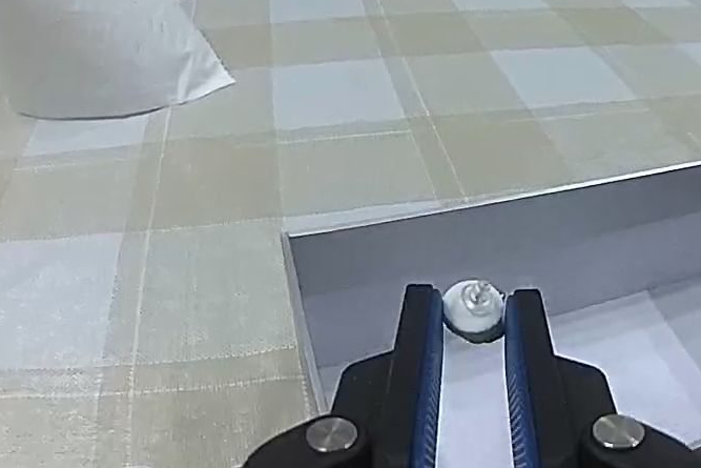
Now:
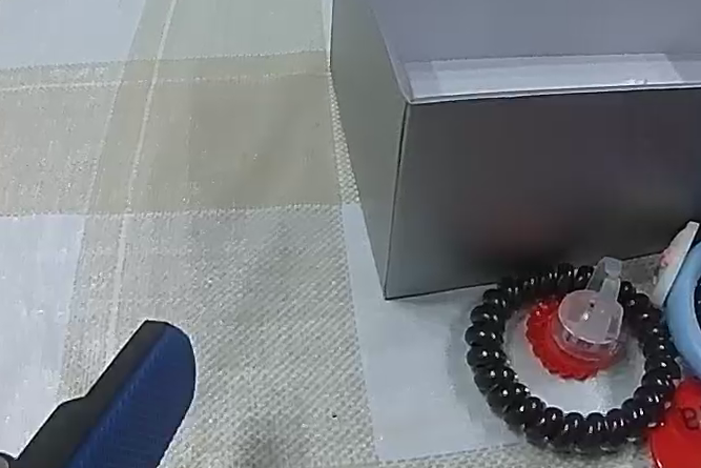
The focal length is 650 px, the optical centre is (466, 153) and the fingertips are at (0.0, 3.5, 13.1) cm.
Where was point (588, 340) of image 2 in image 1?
out of view
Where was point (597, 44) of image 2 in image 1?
[577, 298]
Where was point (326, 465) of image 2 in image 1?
out of view
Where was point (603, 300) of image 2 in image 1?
out of view
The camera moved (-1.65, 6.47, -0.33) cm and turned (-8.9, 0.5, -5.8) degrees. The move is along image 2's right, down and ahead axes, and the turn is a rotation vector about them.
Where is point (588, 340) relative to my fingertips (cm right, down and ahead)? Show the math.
Same point in image 1: out of view, so can't triangulate
Depth ~ 14.5 cm
Right of the camera ~ 2.8 cm
Down from the camera ~ 4.3 cm
From the fingertips = (right, down, depth) - fingertips = (2.8, 4.3, 14.5) - (0.0, 3.5, 13.1) = (2.8, 0.8, 1.4) cm
Between the fingers? maybe
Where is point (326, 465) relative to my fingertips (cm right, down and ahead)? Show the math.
Same point in image 1: out of view, so can't triangulate
Depth ~ 12.5 cm
Right of the camera ~ -3.0 cm
Down from the camera ~ 6.7 cm
From the fingertips = (right, down, depth) - fingertips = (-3.0, 6.7, 12.5) - (0.0, 3.5, 13.1) = (-3.0, 3.2, -0.6) cm
Between the fingers? no
